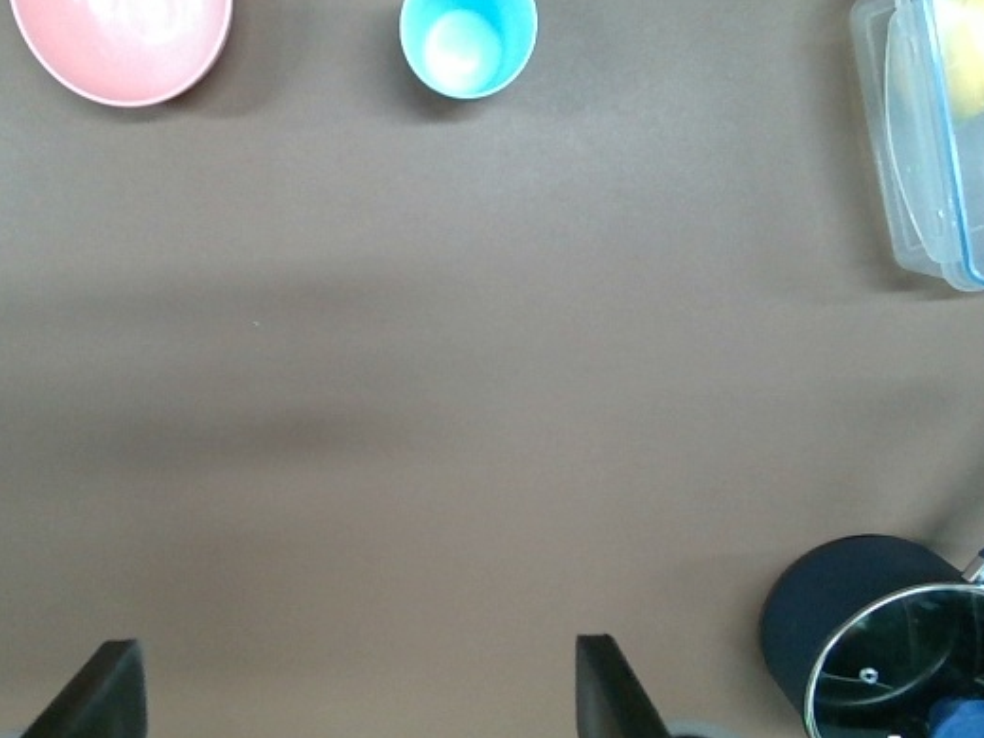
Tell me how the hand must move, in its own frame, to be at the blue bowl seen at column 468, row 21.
right 5.2 cm, up 25.8 cm, forward 35.0 cm

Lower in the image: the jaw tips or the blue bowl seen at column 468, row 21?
the jaw tips

